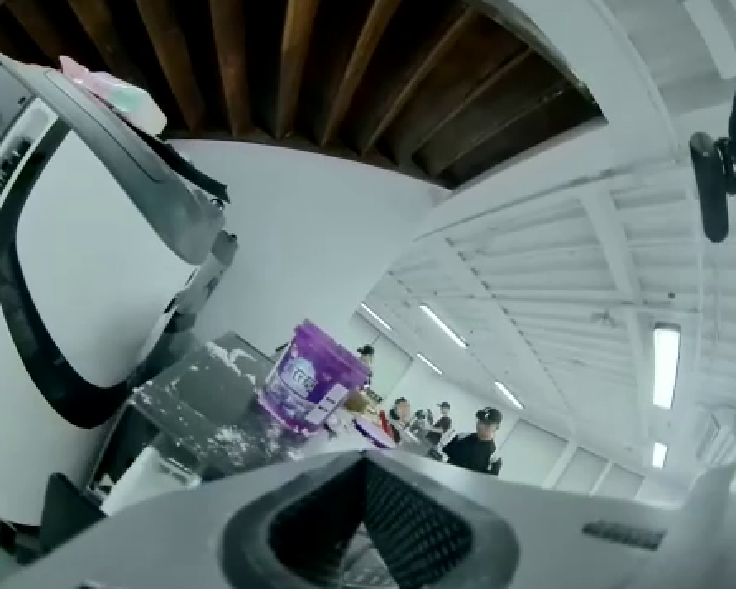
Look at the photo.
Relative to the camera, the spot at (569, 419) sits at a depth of 3.75 metres.
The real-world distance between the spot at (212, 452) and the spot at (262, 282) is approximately 1.52 metres.
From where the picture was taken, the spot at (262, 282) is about 1.58 metres away.
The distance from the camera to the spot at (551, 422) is 4.18 metres.
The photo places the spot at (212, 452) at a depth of 0.19 metres.
